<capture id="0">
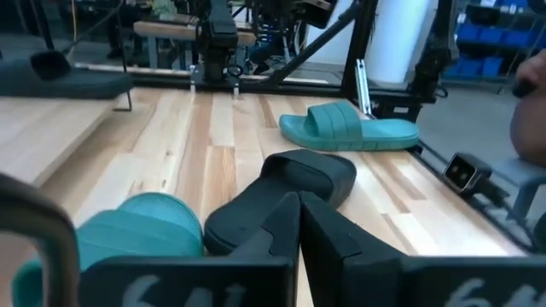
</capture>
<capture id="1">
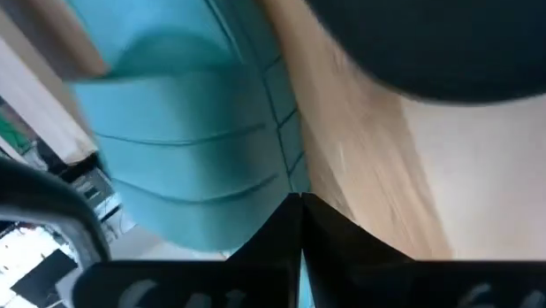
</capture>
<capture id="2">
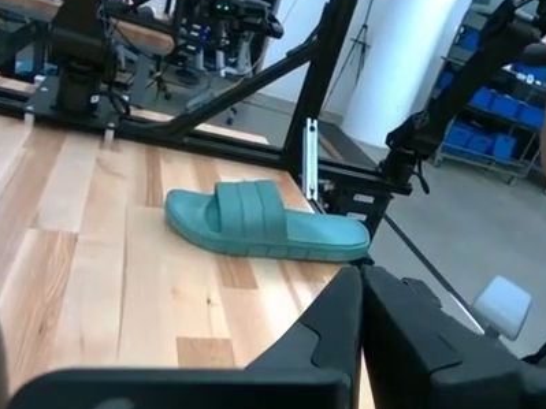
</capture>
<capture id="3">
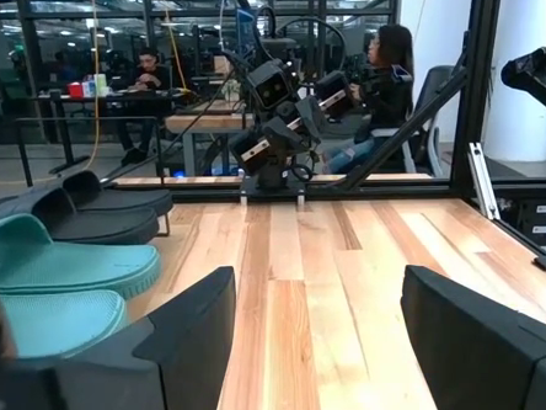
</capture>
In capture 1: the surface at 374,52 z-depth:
89 mm.
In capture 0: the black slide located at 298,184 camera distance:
333 mm.
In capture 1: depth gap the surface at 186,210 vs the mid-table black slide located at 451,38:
45 mm.
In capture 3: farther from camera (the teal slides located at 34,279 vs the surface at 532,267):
The surface at 532,267.
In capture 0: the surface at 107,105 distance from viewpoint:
448 mm.
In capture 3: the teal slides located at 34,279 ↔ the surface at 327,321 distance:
280 mm.
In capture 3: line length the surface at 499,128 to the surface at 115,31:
4274 mm.
